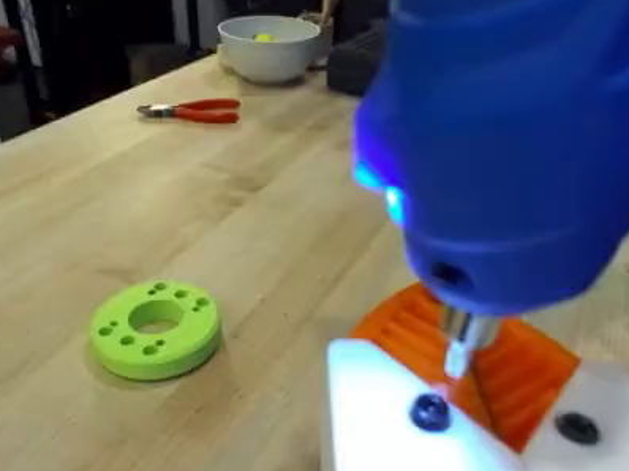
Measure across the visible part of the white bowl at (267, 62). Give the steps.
Physical span ≈ 13.8 cm
Edge pixels: (222, 49), (316, 49)
Span in the image = 316 - 222 = 94 px
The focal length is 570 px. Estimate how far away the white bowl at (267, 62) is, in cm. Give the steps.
Depth = focal length × physical span / span in the image = 570 × 13.8 / 94 = 83.7 cm
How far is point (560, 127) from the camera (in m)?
0.090
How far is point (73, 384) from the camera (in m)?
0.376
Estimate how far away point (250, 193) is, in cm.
59.2
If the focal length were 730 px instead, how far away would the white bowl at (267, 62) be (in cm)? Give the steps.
Depth = focal length × physical span / span in the image = 730 × 13.8 / 94 = 107.2 cm
